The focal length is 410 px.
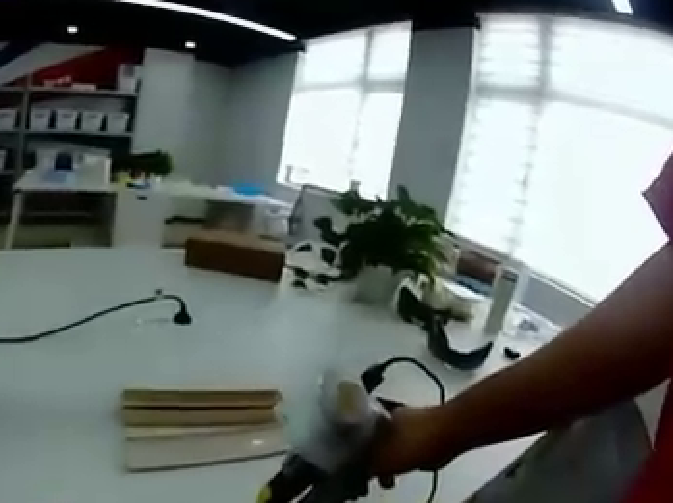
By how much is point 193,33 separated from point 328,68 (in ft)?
7.967

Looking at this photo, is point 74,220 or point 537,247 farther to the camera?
point 74,220

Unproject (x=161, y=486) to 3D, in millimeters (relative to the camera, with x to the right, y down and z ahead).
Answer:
(-180, 251, 355)

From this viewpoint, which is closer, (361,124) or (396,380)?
(396,380)

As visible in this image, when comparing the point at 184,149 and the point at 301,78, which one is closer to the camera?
the point at 301,78

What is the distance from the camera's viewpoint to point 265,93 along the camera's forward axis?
210.08 inches

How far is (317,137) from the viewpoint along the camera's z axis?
450.9cm

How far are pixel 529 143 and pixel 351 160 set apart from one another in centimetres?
190.8

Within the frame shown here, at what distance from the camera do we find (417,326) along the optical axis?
1.167 metres

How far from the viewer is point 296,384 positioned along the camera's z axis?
663 mm

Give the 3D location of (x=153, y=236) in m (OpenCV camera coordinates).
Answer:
(-1.422, -0.154, 2.988)

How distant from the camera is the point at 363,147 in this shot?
155.60 inches

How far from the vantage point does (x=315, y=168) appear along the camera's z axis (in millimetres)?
4511

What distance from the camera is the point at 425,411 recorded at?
1.096 feet

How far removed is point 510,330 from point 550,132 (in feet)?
5.711

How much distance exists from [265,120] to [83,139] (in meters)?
2.473

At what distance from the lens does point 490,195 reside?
282.7cm

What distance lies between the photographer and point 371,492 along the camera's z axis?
1.468 ft

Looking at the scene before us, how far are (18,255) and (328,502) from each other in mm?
1133

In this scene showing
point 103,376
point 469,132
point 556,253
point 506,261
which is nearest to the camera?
point 103,376

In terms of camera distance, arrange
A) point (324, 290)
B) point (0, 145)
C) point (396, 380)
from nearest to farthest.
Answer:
point (396, 380) < point (324, 290) < point (0, 145)

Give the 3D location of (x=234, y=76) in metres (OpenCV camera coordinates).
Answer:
(-1.451, -2.878, 6.039)

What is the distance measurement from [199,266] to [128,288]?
1.024 ft
